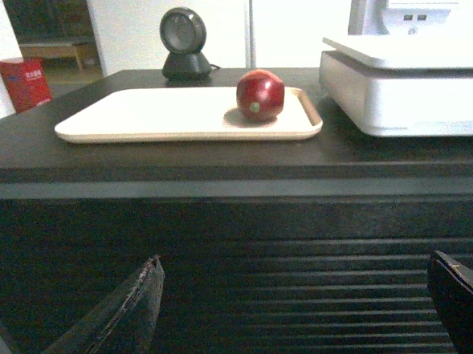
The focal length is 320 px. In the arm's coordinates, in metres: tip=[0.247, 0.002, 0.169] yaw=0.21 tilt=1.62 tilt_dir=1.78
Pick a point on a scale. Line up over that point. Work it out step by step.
Scale: at (400, 86)
Spot straight below the gripper: below the image
Gap right in the image: about 0.115 m
Gap up in the image: about 0.226 m
Image right, in the arm's axes = (cos(yaw), sin(yaw)) = (cos(0.21), sin(0.21)) = (0.978, 0.208)
Image up, in the arm's axes = (-sin(yaw), cos(yaw)) = (-0.208, 0.978)
Move = gap right * image right + gap up * image up = 0.115 * (0.978, 0.208) + 0.226 * (-0.208, 0.978) = (0.065, 0.245) m
Target = tip + move = (0.247, 0.002) + (0.065, 0.245) = (0.312, 0.247) m
Distance to move = sqrt(0.065^2 + 0.245^2) = 0.253 m
Lined up before moving (within 0.02 m)? 0.253 >= 0.02, so no
